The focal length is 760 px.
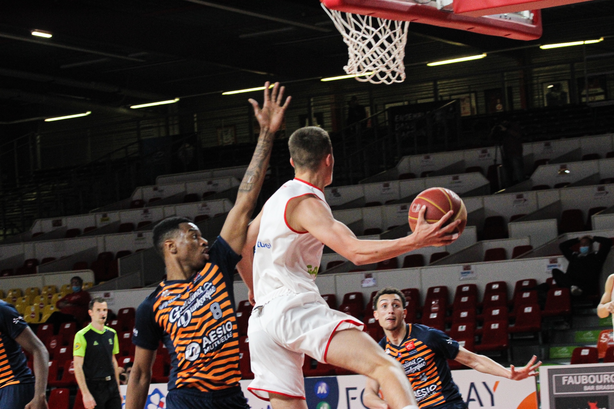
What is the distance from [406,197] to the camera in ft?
52.7

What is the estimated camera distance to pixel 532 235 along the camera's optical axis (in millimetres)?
13062

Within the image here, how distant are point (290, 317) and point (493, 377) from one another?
4.53 metres

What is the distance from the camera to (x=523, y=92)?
73.8 feet

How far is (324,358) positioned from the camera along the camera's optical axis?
3.57 metres

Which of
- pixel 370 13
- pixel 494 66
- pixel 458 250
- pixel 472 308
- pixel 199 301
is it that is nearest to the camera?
pixel 199 301

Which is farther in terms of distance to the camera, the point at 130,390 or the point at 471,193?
the point at 471,193

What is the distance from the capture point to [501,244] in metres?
12.7

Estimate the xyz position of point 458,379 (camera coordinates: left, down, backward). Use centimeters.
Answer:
(-156, 180, -780)

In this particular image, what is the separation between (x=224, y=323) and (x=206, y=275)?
25cm

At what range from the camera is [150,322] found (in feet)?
11.7

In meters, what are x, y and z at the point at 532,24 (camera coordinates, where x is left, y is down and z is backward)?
(-1.83, -1.47, -6.16)

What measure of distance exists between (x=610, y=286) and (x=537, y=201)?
23.0 ft

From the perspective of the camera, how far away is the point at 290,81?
72.4 feet

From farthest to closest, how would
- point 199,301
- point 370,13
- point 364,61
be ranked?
point 364,61, point 370,13, point 199,301

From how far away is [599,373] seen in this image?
700 centimetres

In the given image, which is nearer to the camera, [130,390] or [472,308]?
[130,390]

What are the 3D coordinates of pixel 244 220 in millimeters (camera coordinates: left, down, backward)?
(303, 76, -3688)

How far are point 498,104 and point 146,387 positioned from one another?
2080cm

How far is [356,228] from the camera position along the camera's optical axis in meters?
15.1

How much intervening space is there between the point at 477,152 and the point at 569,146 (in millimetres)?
2064

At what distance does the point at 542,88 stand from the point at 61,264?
1437cm

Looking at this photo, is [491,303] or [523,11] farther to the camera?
[491,303]
